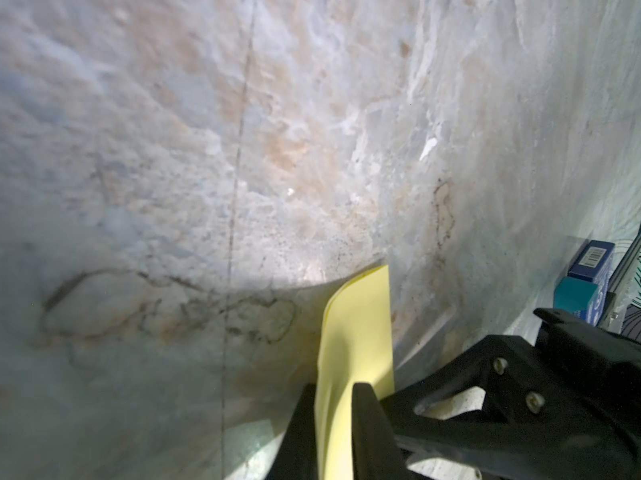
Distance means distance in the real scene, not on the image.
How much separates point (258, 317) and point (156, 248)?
3.2 cm

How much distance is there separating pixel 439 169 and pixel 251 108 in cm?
8.0

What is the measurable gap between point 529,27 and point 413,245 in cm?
11.9

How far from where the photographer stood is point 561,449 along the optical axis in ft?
0.30

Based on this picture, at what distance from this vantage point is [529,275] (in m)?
0.19

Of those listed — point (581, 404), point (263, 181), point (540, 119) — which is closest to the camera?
point (263, 181)

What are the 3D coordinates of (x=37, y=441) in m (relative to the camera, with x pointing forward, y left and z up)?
(0.059, 0.059, -0.040)

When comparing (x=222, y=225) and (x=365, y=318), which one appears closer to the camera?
(x=222, y=225)

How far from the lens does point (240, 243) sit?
73 mm

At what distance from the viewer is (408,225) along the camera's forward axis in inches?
4.25

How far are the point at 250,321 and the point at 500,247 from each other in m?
0.15

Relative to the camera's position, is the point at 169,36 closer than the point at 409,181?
Yes

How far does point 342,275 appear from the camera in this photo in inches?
3.71

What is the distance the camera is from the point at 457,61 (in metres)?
0.10

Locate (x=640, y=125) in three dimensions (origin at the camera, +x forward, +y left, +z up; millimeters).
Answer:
(289, -370, 124)

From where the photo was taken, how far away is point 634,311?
21.10 inches

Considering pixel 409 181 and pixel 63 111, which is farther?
pixel 409 181

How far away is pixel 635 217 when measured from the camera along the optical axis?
1.303ft

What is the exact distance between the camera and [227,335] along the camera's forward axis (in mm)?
76

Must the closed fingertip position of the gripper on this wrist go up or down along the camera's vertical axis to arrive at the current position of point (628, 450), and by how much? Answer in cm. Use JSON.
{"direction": "down", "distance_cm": 2.0}

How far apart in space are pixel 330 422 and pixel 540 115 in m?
0.19

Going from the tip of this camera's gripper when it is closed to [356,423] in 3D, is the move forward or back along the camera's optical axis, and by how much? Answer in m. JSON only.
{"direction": "back", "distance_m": 0.019}

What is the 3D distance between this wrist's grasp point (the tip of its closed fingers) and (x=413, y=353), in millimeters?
53

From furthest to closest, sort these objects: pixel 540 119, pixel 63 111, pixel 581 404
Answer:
pixel 540 119 → pixel 581 404 → pixel 63 111

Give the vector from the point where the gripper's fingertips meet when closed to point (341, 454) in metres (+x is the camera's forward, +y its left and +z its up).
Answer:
(0.009, -0.002, -0.026)

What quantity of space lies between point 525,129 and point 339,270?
138 mm

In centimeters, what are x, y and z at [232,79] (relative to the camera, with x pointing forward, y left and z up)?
(6.5, 2.0, 3.5)
